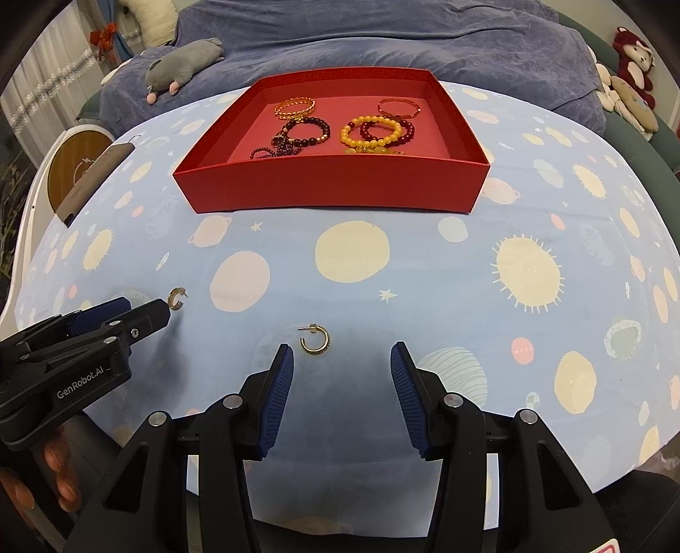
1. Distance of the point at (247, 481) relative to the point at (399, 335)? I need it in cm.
Approx. 12.7 centimetres.
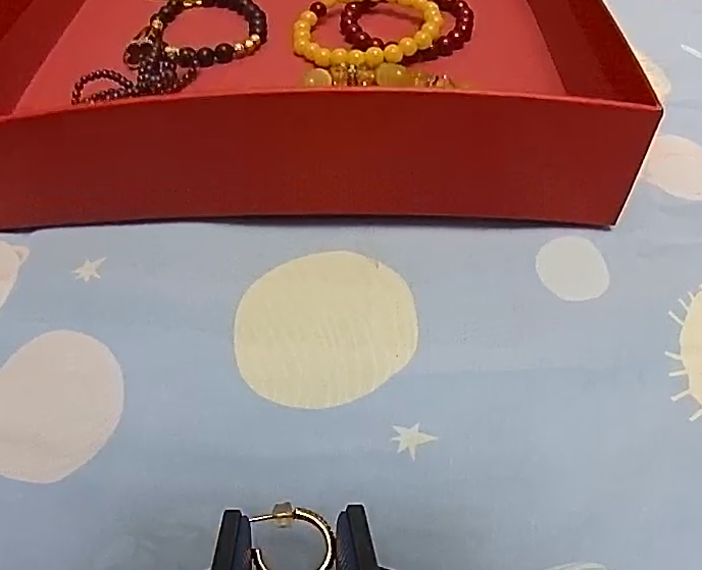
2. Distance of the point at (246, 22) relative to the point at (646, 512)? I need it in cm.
Approx. 25.6 centimetres.
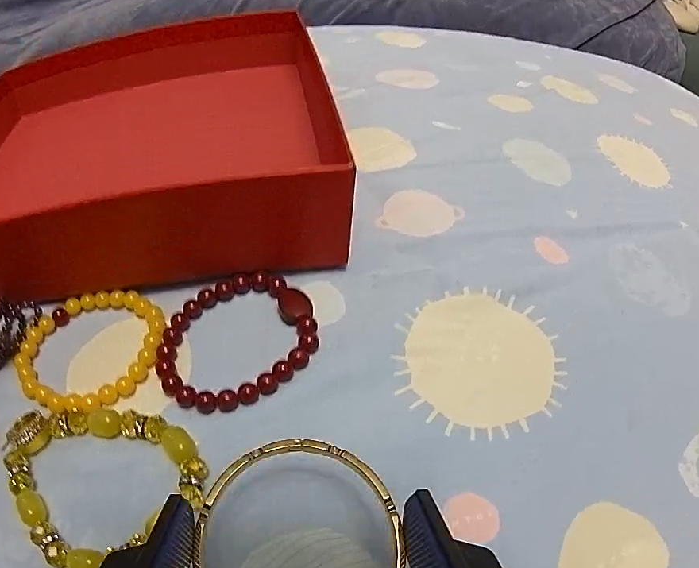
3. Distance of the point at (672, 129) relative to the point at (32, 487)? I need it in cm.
Approx. 51.8 centimetres.
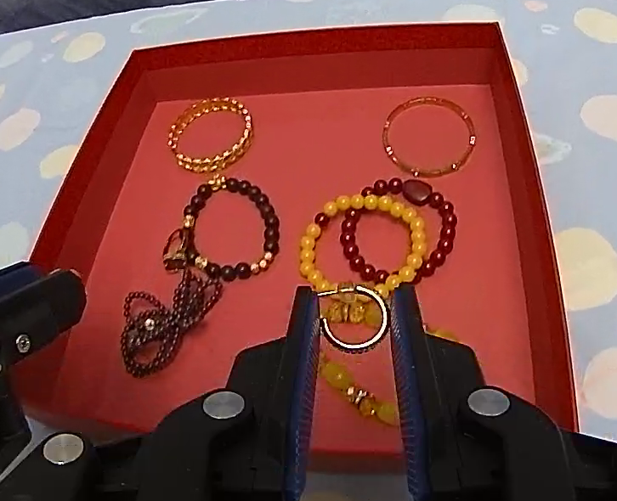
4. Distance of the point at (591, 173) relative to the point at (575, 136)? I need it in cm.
Approx. 3.0 centimetres.
